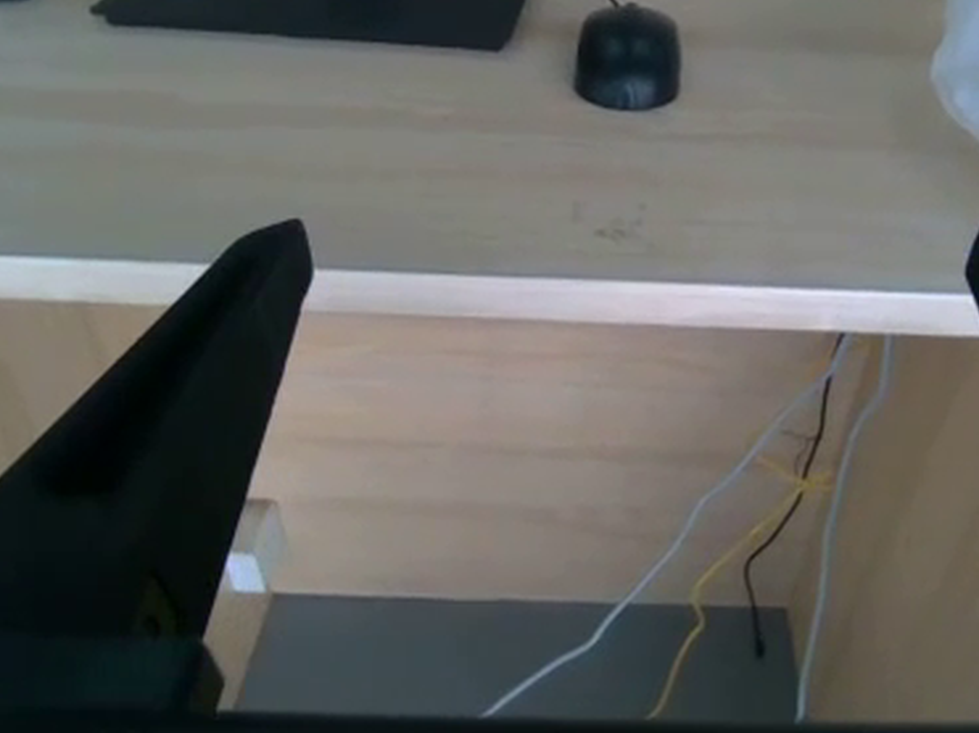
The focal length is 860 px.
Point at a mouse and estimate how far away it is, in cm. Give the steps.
Position in the image: (626, 80)
Edges: (576, 56), (679, 56)
Size in the image = 679 − 576 = 103 px
Physical size ≈ 5.2 cm
Depth = focal length × physical size ÷ size in the image = 860 × 5.2 ÷ 103 = 43.4 cm
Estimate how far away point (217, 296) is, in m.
0.106
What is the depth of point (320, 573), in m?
1.218
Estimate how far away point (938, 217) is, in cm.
35.1
